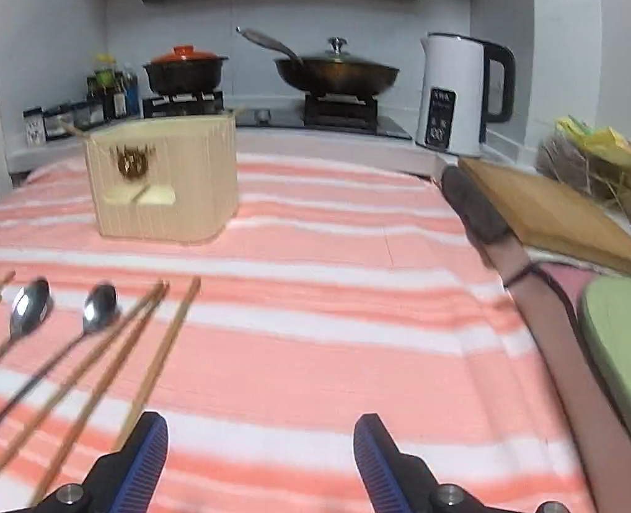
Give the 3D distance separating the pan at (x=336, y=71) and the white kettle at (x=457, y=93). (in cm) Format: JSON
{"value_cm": 29.7}
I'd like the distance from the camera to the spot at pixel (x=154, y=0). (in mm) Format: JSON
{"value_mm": 1026}
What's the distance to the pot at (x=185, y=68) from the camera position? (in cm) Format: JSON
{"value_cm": 87.8}
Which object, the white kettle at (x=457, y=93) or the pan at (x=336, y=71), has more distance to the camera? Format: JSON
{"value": "pan"}
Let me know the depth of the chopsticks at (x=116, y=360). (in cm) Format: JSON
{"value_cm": 23.7}
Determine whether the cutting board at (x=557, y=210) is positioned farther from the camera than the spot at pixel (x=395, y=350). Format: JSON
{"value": true}
